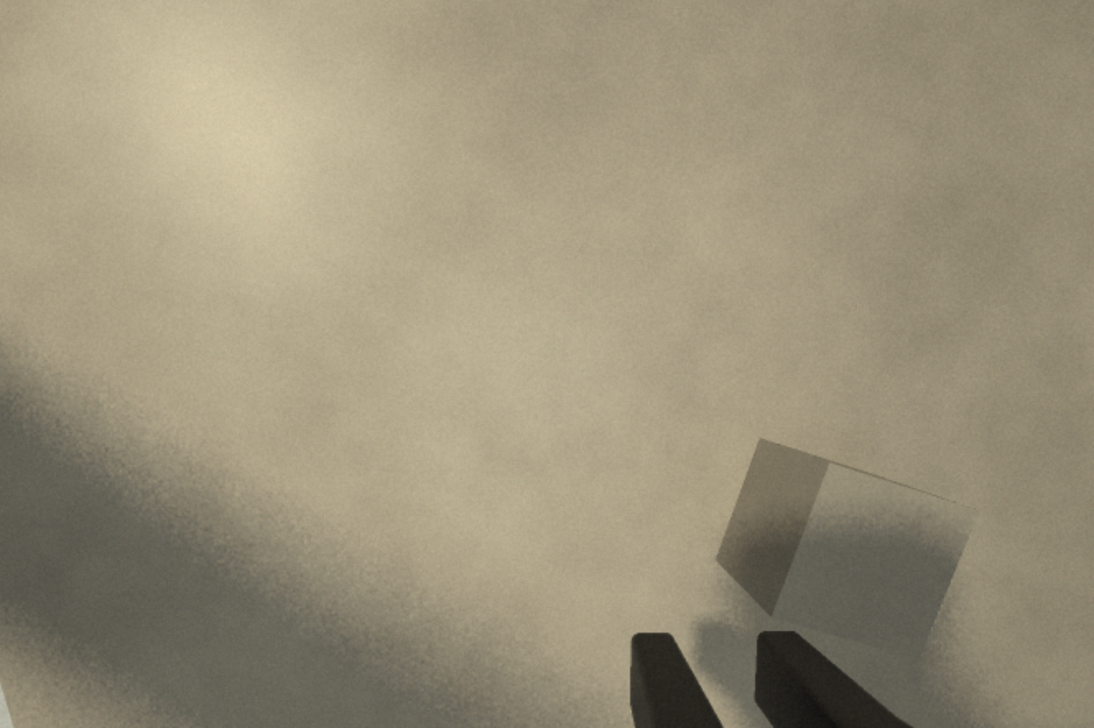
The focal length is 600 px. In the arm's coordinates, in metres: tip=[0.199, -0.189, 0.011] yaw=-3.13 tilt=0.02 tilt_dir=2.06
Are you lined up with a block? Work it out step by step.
Block: pixel (843, 548)
Where the gripper would land: (640, 553)
Error right in the picture ≈ 0.036 m
Error up in the picture ≈ 0.013 m
Picture right, in the arm's axes = (cos(yaw), sin(yaw)) = (cos(-3.13), sin(-3.13)) = (-1.000, -0.012)
Picture up, in the arm's axes = (-sin(yaw), cos(yaw)) = (0.012, -1.000)
Move = error right * picture right + error up * picture up = 0.036 * (-1.000, -0.012) + 0.013 * (0.012, -1.000) = (-0.036, -0.013) m
New position = tip + move = (0.199, -0.189) + (-0.036, -0.013) = (0.163, -0.202) m
Distance to move = sqrt((-0.036)^2 + (-0.013)^2) = 0.038 m
Lined up (within 0.02 m)? 0.038 >= 0.02, so no
